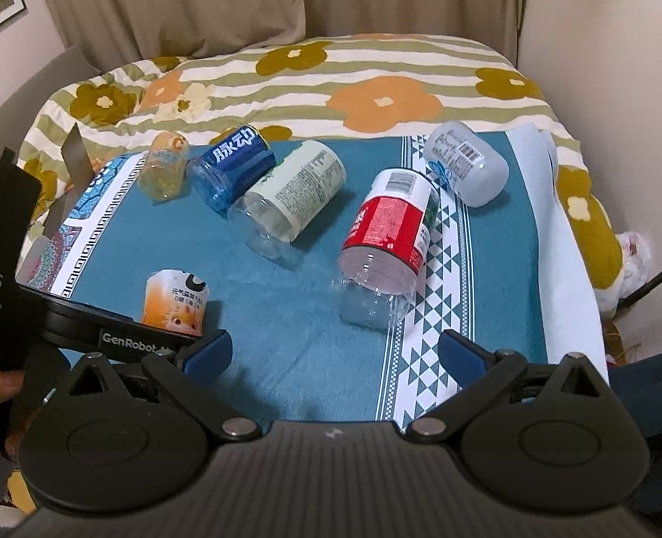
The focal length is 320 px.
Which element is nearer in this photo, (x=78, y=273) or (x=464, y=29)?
(x=78, y=273)

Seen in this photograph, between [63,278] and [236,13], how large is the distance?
4.255ft

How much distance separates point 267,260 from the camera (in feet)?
0.99

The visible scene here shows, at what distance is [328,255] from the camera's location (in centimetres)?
29.6

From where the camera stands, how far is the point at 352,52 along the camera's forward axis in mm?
893

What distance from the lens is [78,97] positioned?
87.4 cm

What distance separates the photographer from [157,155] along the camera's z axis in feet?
1.12

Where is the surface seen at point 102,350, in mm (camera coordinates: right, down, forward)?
(-106, 39, 119)

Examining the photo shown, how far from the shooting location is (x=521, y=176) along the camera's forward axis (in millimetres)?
311

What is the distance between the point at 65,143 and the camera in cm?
57.9

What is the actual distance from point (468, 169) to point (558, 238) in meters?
0.10

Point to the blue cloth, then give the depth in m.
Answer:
(284,379), 0.241 m

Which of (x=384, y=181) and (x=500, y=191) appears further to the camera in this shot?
(x=500, y=191)

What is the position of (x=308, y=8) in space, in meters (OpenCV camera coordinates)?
(-0.095, -1.095, 1.030)

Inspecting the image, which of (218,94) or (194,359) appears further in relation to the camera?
(218,94)

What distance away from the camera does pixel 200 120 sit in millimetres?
859

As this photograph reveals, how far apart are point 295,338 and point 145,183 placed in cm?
27.7

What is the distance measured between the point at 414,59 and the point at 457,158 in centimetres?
81.3

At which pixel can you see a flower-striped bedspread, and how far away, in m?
(371, 77), 0.802 m
